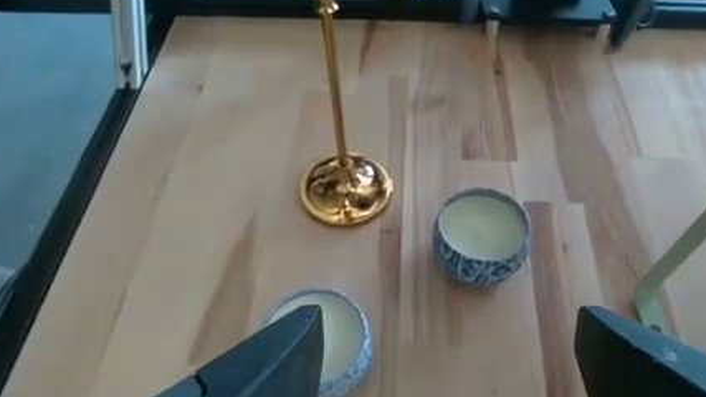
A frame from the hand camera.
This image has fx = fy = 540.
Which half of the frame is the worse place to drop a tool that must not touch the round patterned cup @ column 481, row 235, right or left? right
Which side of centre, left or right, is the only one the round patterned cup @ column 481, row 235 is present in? right
